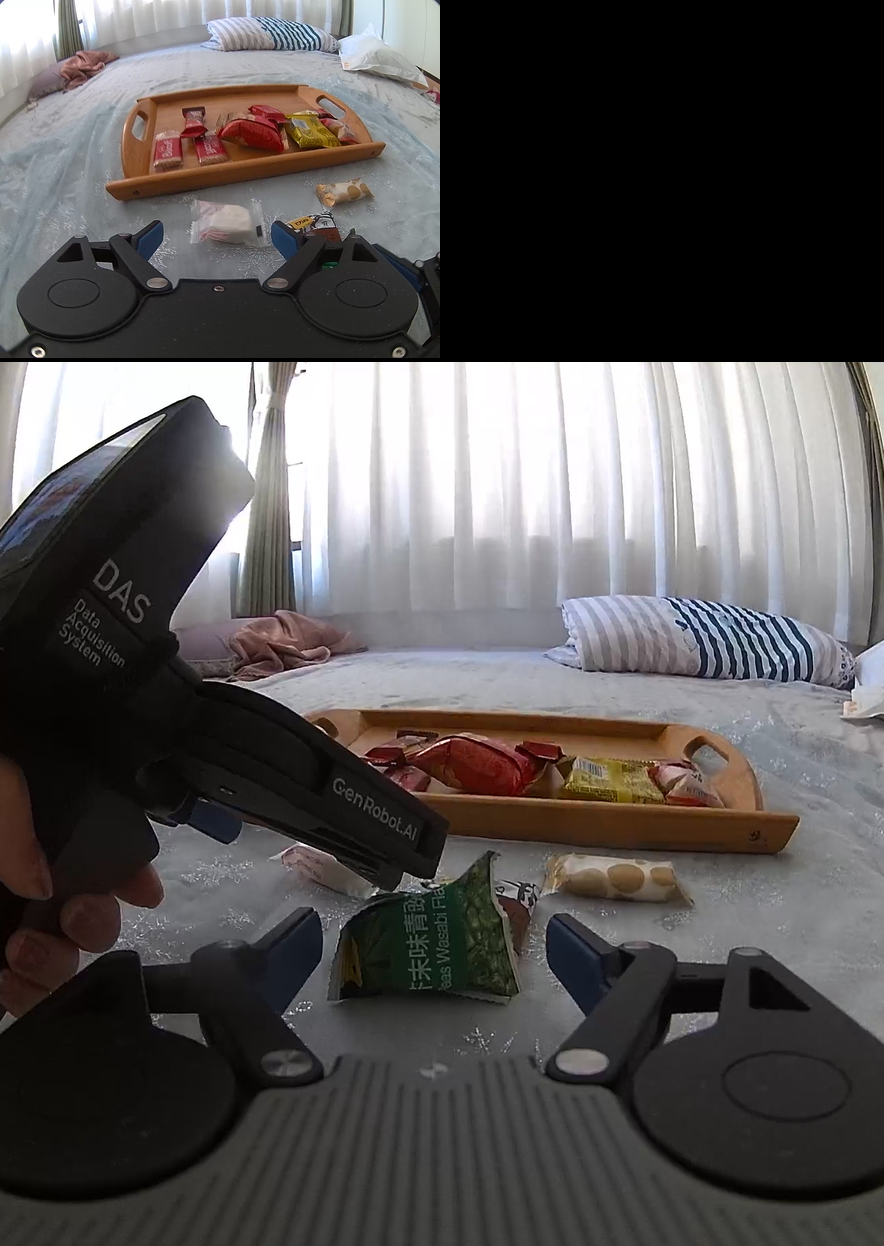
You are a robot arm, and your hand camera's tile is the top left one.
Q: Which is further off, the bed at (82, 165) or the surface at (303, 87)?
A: the surface at (303, 87)
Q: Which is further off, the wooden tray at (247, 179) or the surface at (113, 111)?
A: the surface at (113, 111)
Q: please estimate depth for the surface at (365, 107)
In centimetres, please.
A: 34.8 centimetres
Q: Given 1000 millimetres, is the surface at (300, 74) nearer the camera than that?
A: yes
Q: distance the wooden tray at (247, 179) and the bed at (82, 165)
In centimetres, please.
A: 23.2 centimetres
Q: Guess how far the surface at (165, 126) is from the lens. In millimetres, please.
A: 316 millimetres
